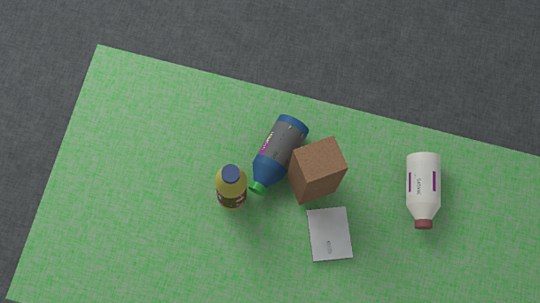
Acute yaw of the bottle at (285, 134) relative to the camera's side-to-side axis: 62 deg
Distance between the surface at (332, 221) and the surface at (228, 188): 0.217 m
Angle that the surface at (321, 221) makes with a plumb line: 90 deg
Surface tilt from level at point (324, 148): 0 deg
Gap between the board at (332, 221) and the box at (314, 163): 0.015 m
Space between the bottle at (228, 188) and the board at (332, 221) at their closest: 0.110 m
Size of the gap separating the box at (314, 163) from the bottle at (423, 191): 0.122 m
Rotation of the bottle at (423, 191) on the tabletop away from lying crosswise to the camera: 87 deg
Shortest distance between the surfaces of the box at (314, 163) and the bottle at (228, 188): 0.080 m
